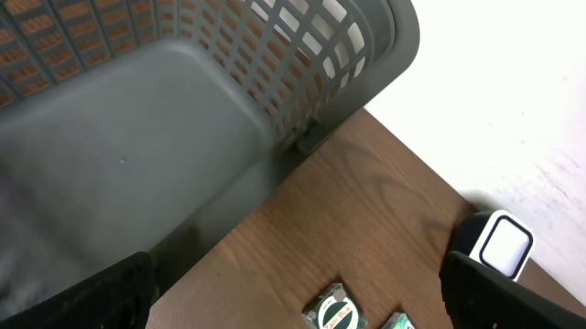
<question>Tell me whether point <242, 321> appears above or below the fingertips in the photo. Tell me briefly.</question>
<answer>In the photo, point <242, 321> is below the fingertips.</answer>
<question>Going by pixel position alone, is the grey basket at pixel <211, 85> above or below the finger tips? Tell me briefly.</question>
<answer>In the 2D image, the grey basket at pixel <211, 85> is above the finger tips.</answer>
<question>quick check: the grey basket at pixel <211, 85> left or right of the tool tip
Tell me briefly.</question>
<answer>Left!</answer>
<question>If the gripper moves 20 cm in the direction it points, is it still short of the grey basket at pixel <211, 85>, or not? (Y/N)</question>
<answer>Y</answer>
